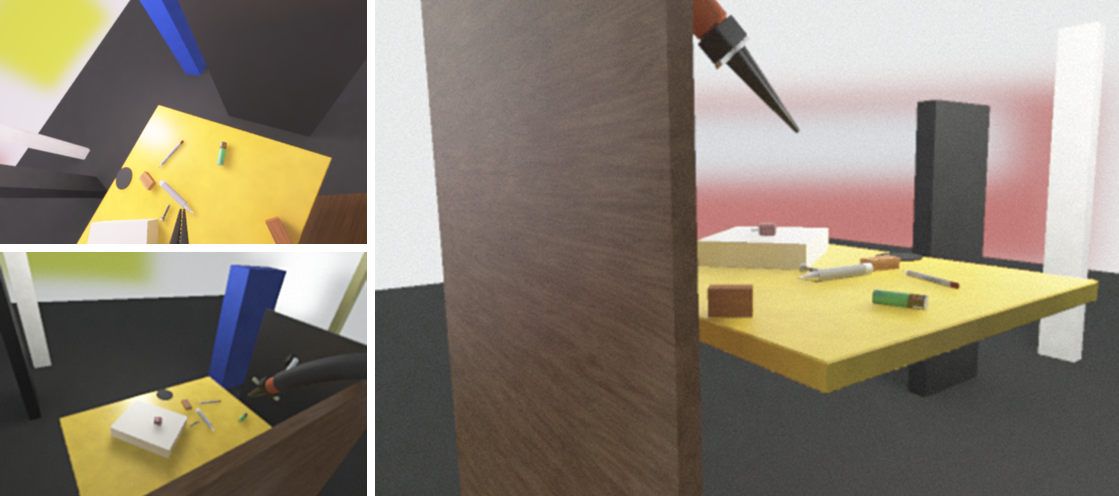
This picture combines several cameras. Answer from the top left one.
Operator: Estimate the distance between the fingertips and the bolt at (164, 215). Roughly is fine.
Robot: 0.27m
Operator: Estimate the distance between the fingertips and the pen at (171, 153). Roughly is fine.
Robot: 0.30m
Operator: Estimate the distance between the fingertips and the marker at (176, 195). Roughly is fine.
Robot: 0.24m
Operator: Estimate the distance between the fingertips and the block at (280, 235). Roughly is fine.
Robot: 0.21m
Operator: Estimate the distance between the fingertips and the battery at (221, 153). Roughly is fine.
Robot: 0.23m
